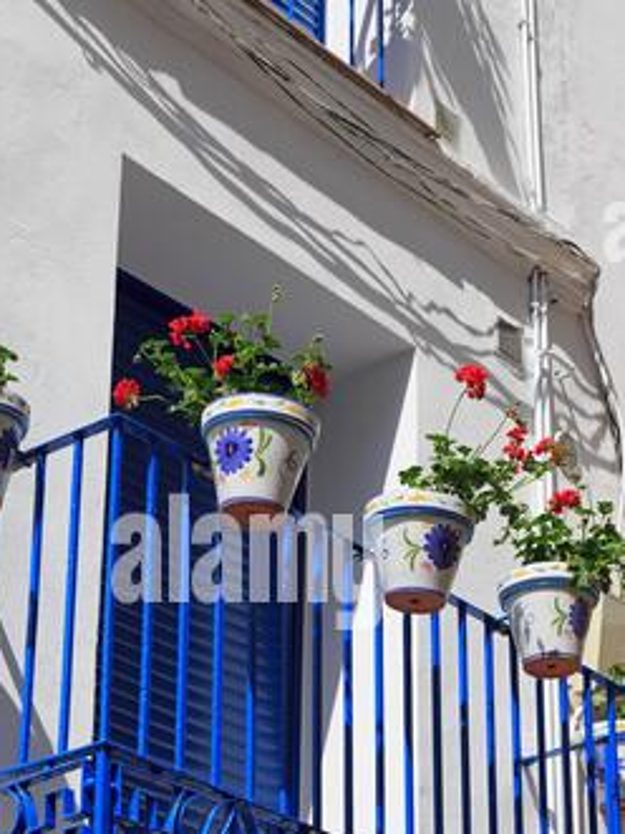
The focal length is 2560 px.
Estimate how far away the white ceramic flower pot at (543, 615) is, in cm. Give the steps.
Endpoints: (548, 563), (548, 679)
Actual span ≈ 34.6 cm
Span in pixels = 679 − 563 = 116 px
Depth = focal length × actual span / span in pixels = 2560 × 34.6 / 116 = 763.6 cm
